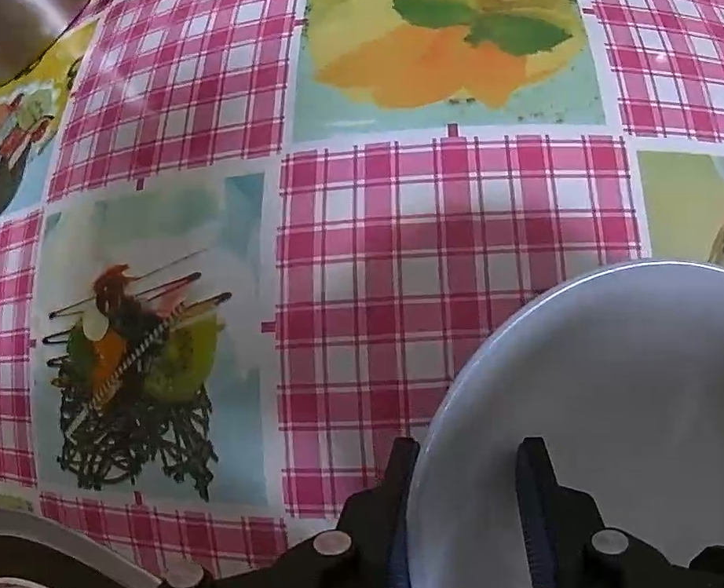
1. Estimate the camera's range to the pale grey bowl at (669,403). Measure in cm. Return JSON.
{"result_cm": 10.9}
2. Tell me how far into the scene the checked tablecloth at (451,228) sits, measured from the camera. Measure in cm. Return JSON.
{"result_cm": 15.5}
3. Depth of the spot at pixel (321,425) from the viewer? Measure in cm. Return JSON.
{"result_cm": 15.0}
